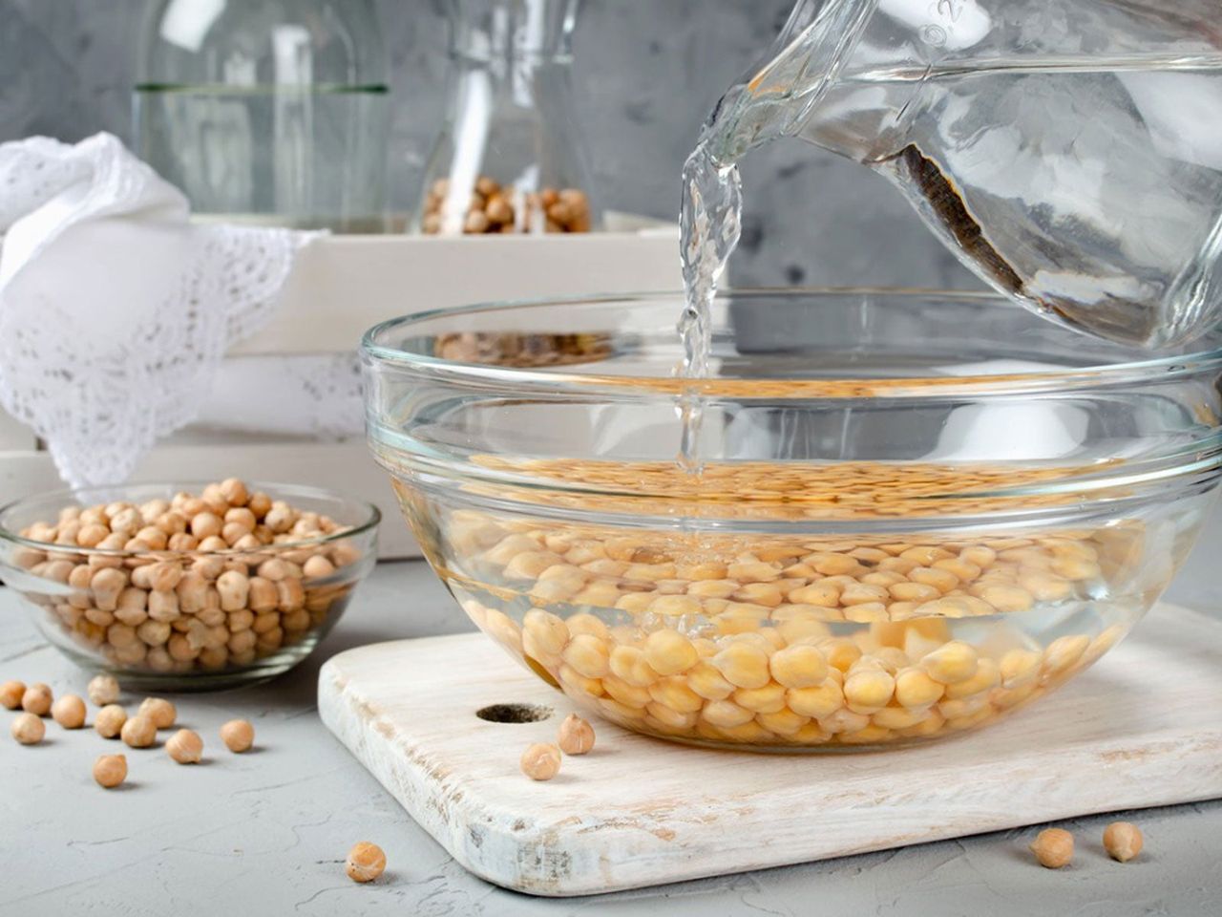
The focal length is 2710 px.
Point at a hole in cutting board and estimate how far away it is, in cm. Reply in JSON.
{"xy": [515, 713], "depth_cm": 69.4}
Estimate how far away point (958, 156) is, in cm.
65.9
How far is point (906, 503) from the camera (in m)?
0.624
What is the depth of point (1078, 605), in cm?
64.7
